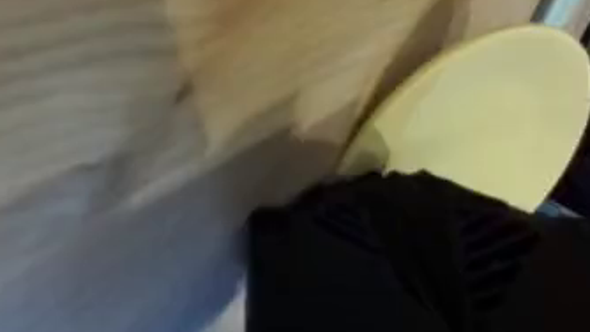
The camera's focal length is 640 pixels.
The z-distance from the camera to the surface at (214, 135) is 11.8 cm.
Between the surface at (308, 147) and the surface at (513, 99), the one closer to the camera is the surface at (308, 147).
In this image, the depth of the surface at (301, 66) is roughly 13.6 cm.
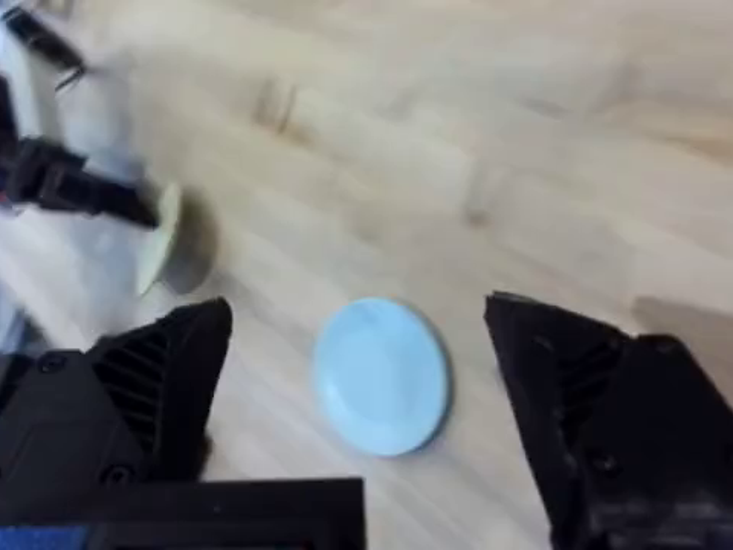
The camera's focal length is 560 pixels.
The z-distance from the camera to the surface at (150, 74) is 59.1 cm.
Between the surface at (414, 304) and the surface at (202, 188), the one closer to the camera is the surface at (414, 304).
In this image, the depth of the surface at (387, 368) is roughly 40.6 cm.
